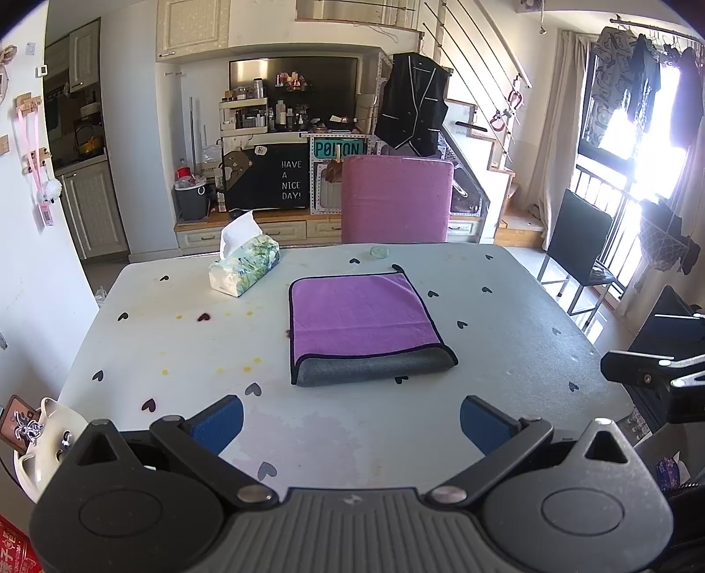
Work out whether the spot at (454,363) or the spot at (298,151) is the more distant one.
Options: the spot at (298,151) | the spot at (454,363)
the spot at (298,151)
Work out whether the spot at (613,433) or the spot at (391,187) is the more distant one.
Options: the spot at (613,433) | the spot at (391,187)
the spot at (391,187)
Work out whether the spot at (205,477) or the spot at (574,152) is the more distant one.
Options: the spot at (574,152) | the spot at (205,477)
the spot at (574,152)
